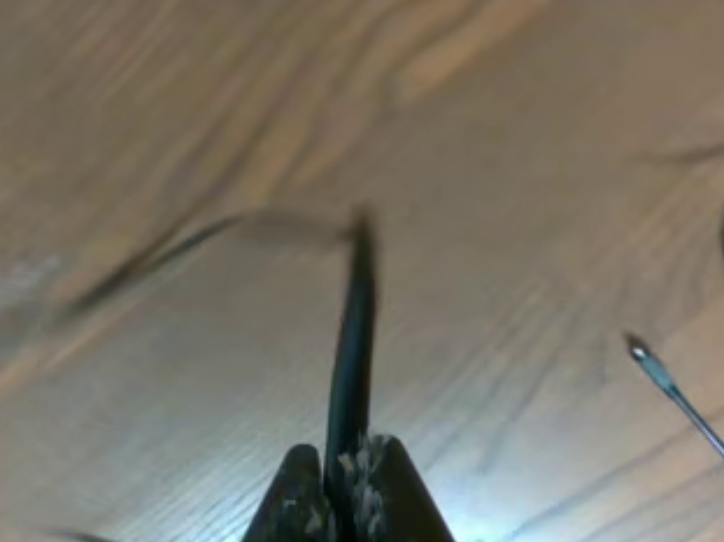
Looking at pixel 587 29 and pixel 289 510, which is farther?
pixel 587 29

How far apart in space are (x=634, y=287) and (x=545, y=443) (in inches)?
3.72

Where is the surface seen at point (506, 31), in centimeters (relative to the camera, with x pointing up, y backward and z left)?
(12.4, -38.8, -7.4)

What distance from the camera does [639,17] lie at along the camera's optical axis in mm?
394

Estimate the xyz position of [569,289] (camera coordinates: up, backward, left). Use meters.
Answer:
(-0.009, -0.401, -0.108)

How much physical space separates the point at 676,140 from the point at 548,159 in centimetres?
6.9

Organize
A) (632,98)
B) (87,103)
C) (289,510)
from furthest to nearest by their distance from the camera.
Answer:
(632,98) → (87,103) → (289,510)

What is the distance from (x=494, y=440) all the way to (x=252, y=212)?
173mm

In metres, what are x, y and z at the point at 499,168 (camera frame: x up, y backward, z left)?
(0.053, -0.393, -0.070)

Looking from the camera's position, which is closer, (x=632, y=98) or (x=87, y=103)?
(x=87, y=103)

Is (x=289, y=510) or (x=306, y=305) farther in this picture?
(x=306, y=305)

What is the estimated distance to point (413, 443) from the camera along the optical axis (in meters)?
0.399

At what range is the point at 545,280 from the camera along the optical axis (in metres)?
0.400

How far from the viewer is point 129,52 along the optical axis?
37.0 centimetres

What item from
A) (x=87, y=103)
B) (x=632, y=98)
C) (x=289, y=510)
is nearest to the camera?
(x=289, y=510)

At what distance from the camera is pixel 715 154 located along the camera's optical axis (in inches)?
15.89

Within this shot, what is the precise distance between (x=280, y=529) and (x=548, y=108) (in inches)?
13.93

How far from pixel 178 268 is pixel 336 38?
0.142 m

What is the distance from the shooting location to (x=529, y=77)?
391 millimetres

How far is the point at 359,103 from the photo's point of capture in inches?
15.08

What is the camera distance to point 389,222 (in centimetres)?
38.9

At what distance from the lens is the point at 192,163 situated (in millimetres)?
377

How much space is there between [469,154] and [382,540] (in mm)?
335
